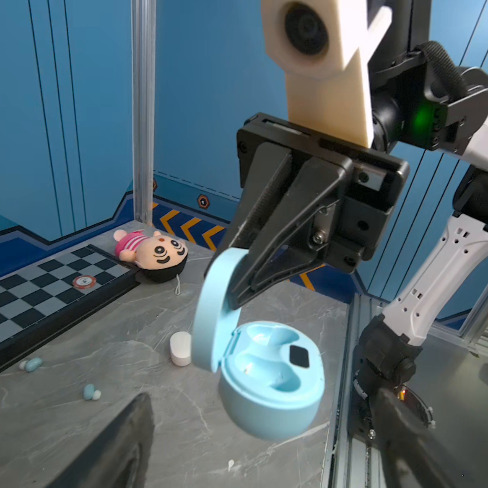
Input: Give the straight-line distance between the charging case near (x=267, y=357) and the tool tip. (Unit: cm)
Output: approx. 2.3 cm
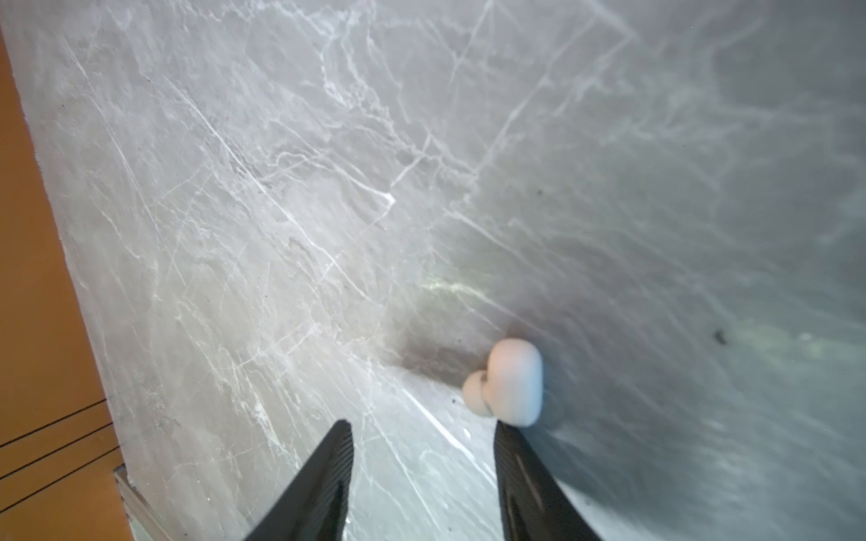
Input: Give the straight-line distance between the small smooth rounded white earbud near (x=503, y=391) and the tool tip. (Unit: cm)
Output: approx. 3.1 cm
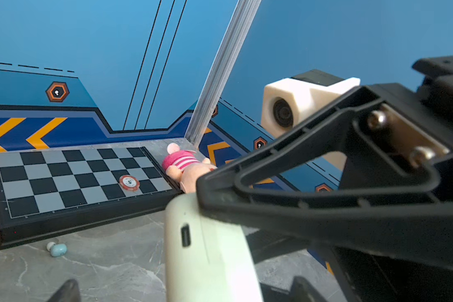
Input: Give the straight-line distance between the chessboard near (x=56, y=192) and the tool tip. (Unit: cm)
Output: approx. 40.9 cm
